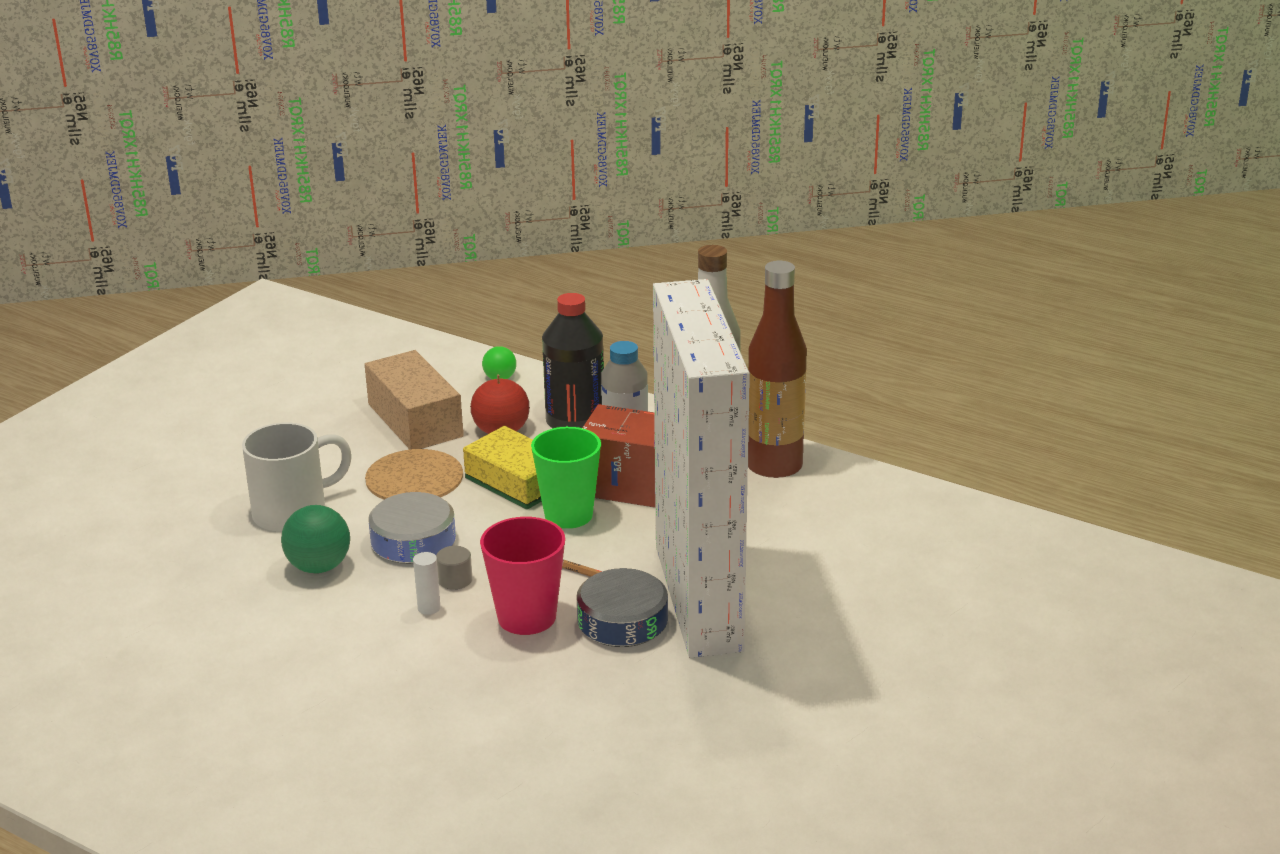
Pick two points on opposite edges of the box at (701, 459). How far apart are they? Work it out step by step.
Physical size ≈ 34.1 cm
Endpoints: (700, 280), (704, 655)
Apparent size = √((704 - 700)² + (655 - 280)²) = 375 px
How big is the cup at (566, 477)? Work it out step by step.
Physical size ≈ 10.3 cm
Endpoints: (566, 427), (566, 528)
Apparent size = 528 - 427 = 101 px
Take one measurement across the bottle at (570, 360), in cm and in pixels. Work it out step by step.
Physical size ≈ 6.5 cm
Endpoints: (543, 361), (603, 359)
Apparent size = √((603 - 543)² + (361 - 359)²) = 60 px
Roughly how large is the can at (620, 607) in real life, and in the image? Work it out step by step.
Physical size ≈ 8.3 cm
Endpoints: (577, 607), (667, 607)
Apparent size = 667 - 577 = 90 px
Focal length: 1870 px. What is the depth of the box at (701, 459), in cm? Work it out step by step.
Distance = focal length × physical size / apparent size = 1870 × 34.1 / 375 = 170.0 cm
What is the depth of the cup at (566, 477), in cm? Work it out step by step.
Distance = focal length × physical size / apparent size = 1870 × 10.3 / 101 = 190.7 cm
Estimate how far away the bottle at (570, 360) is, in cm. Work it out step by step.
Distance = focal length × physical size / apparent size = 1870 × 6.5 / 60 = 202.6 cm
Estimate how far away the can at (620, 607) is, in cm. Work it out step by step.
Distance = focal length × physical size / apparent size = 1870 × 8.3 / 90 = 172.5 cm
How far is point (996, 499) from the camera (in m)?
1.925
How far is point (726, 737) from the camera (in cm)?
160.5
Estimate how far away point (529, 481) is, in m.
1.906
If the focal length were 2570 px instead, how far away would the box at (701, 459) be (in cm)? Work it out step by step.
Distance = focal length × physical size / apparent size = 2570 × 34.1 / 375 = 233.7 cm
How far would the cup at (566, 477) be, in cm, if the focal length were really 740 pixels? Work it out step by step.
Distance = focal length × physical size / apparent size = 740 × 10.3 / 101 = 75.5 cm
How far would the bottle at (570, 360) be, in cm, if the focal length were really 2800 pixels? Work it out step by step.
Distance = focal length × physical size / apparent size = 2800 × 6.5 / 60 = 303.3 cm
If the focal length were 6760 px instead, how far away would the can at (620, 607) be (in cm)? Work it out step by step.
Distance = focal length × physical size / apparent size = 6760 × 8.3 / 90 = 623.4 cm
